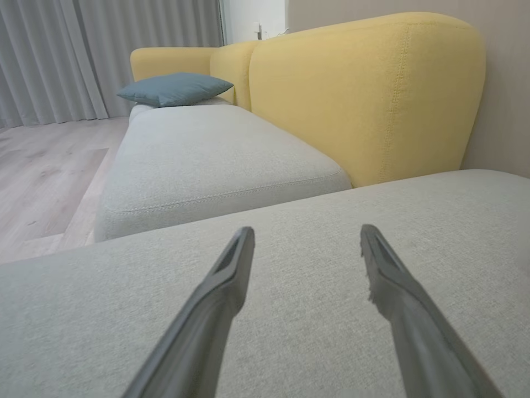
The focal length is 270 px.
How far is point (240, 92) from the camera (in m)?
1.588
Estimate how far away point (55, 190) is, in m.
1.320
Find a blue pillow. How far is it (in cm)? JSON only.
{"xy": [181, 89], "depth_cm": 143.5}
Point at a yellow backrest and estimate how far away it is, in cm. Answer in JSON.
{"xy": [365, 84], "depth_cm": 62.3}
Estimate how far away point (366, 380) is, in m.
0.181
